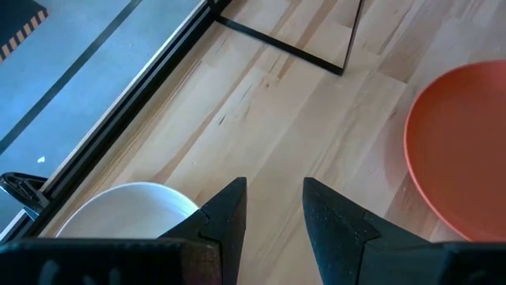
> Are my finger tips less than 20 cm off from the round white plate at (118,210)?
No.
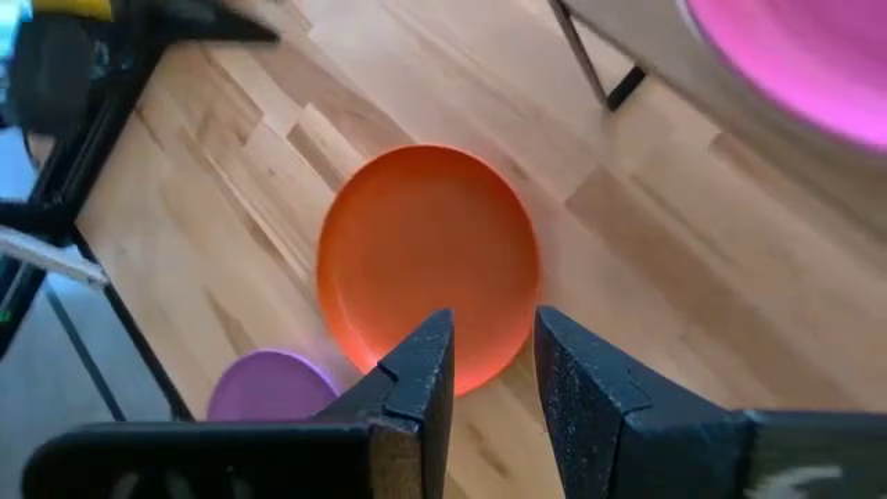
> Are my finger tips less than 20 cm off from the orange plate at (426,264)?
No.
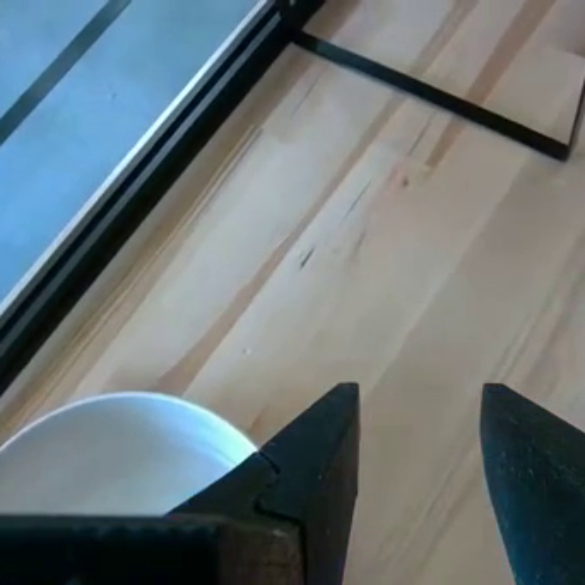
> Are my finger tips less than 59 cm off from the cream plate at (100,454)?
Yes.
